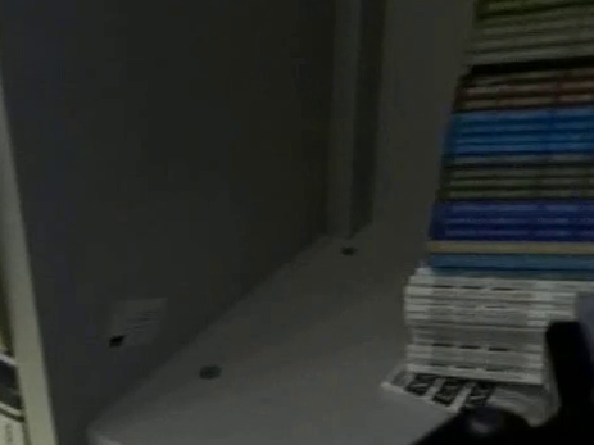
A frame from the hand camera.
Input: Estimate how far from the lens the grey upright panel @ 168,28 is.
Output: 54.5 centimetres
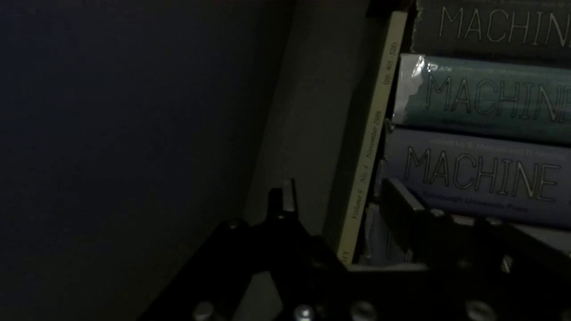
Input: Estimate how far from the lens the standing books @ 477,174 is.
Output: 16.5 centimetres
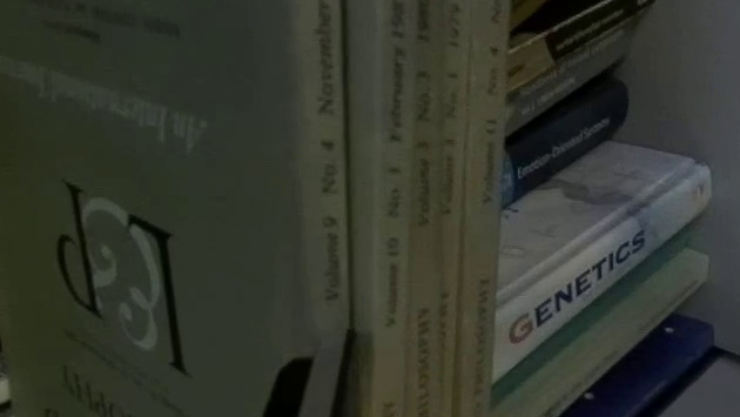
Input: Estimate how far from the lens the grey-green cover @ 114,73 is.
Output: 17.6 centimetres
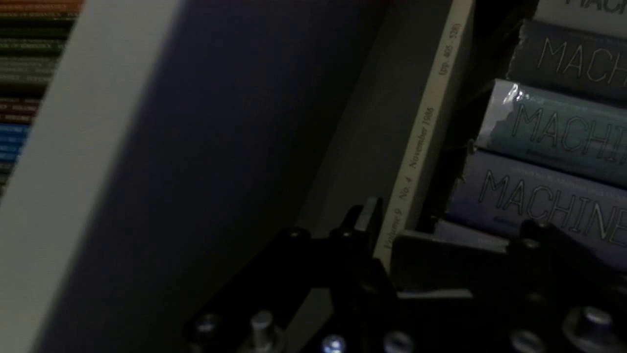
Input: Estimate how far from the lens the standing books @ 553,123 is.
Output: 18.6 centimetres
